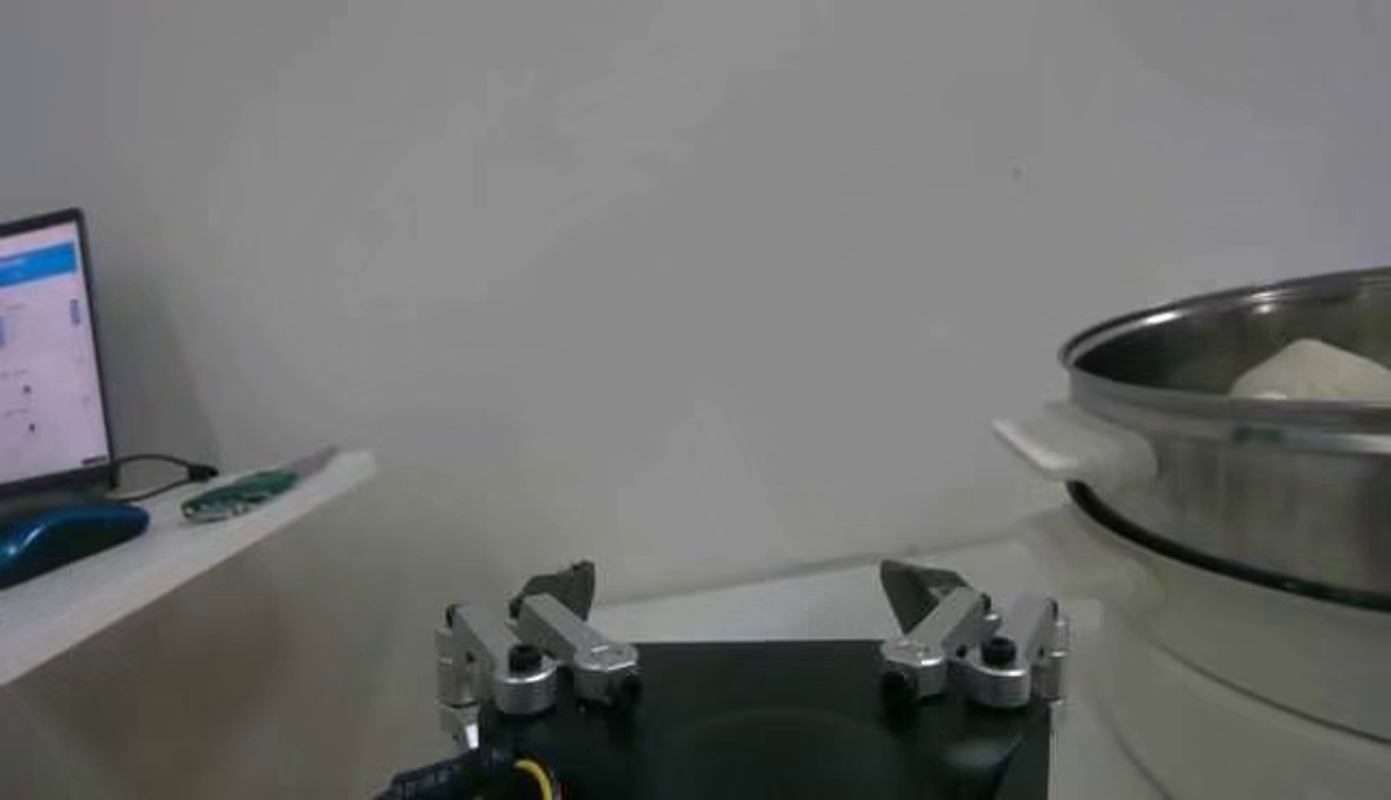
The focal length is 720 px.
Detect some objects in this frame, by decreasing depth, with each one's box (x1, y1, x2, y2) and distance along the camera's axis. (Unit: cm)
1. blue computer mouse: [0, 502, 150, 589]; 40.7 cm
2. white electric cooker: [593, 509, 1391, 800]; 31.3 cm
3. metal steamer pot: [995, 267, 1391, 785]; 27.0 cm

